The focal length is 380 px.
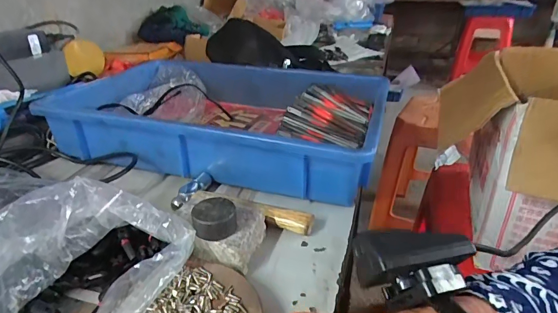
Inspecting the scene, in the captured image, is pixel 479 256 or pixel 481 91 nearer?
pixel 479 256

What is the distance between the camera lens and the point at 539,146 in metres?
0.39

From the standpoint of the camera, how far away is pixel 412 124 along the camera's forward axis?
1.17 meters

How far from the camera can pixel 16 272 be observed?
10.54 inches

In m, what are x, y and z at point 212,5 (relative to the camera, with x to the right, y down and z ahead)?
(-0.232, -0.525, 1.304)

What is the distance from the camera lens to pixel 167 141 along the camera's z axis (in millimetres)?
440

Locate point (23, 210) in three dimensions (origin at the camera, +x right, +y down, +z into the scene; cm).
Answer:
(-18.0, 3.8, 26.4)

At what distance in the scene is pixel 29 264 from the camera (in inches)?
10.92

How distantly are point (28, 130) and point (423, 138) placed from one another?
3.331 ft

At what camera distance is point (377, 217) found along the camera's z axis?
1.31m

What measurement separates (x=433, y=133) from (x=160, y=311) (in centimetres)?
105.6

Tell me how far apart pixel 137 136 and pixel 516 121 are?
0.44 meters

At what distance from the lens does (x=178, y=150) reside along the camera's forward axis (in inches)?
17.41

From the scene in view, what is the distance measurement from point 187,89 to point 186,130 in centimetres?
26.3

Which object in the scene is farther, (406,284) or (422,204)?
(422,204)

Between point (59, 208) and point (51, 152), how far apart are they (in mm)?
269

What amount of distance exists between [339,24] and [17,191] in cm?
138.5

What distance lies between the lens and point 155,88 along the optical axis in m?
0.66

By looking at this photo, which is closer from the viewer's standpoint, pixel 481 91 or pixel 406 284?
pixel 406 284

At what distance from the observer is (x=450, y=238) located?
232 mm

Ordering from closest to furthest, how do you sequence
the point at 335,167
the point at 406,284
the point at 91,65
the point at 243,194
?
the point at 406,284
the point at 335,167
the point at 243,194
the point at 91,65

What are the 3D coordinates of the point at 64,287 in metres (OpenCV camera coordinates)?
(-0.172, 0.106, 0.302)

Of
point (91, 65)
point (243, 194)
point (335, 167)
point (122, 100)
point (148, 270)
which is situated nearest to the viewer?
point (148, 270)
